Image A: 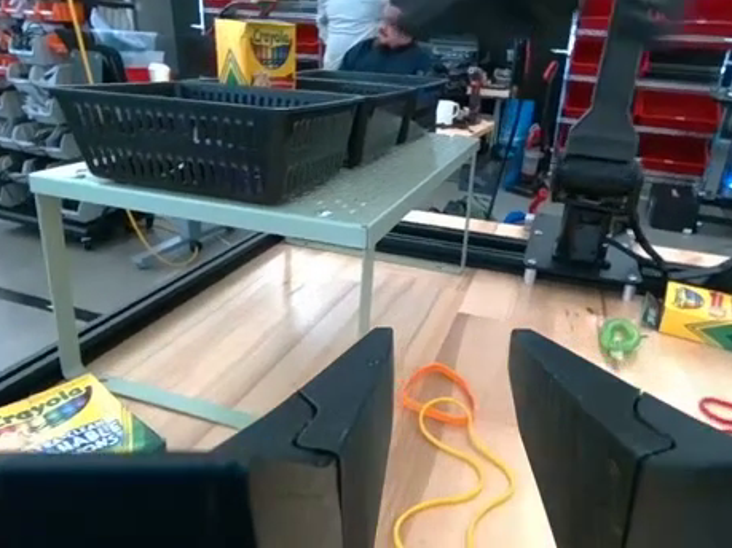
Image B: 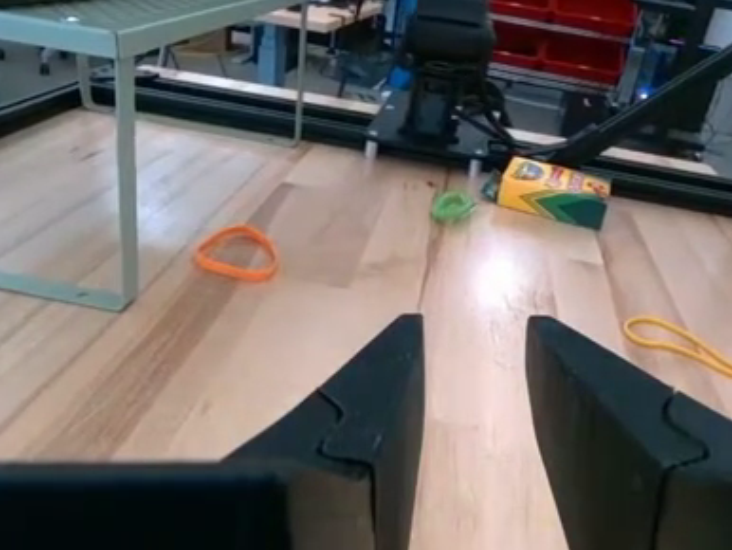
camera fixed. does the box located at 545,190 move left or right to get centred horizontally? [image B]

left

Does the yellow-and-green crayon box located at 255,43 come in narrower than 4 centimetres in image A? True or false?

false

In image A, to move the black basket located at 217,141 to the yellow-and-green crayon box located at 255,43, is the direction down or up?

up

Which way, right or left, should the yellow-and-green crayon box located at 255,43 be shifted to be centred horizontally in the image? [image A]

right

